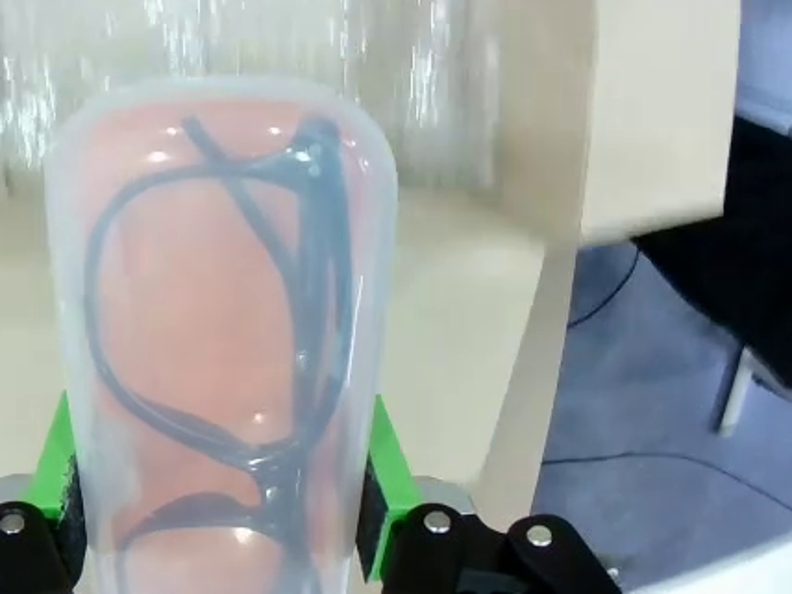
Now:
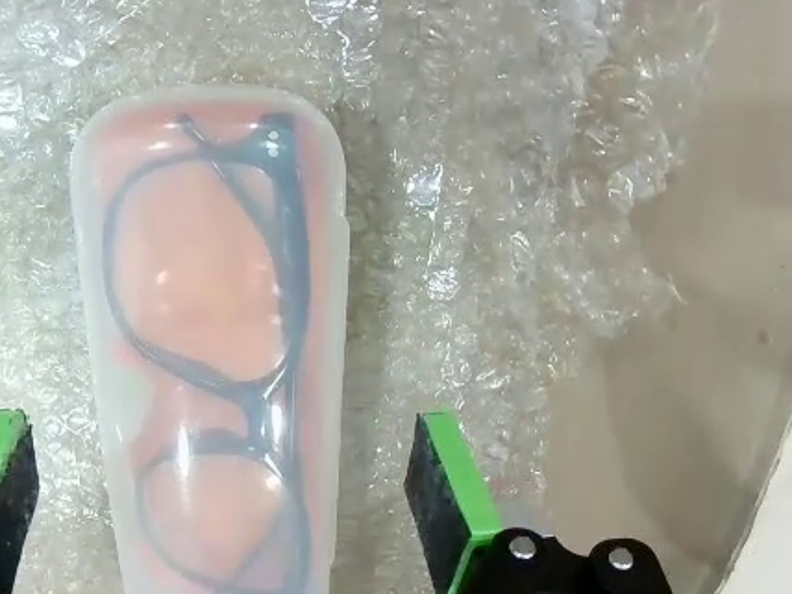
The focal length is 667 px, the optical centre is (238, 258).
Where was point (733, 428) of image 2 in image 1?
out of view
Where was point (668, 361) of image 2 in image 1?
out of view
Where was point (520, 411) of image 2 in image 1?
out of view
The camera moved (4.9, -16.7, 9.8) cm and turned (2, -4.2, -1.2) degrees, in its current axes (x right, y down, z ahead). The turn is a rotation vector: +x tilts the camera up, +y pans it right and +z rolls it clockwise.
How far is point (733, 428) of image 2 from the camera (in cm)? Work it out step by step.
Same point in image 1: out of view, so can't triangulate
Depth ≈ 10.1 cm
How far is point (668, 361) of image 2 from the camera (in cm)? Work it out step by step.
Same point in image 1: out of view, so can't triangulate
Depth ≈ 12.0 cm
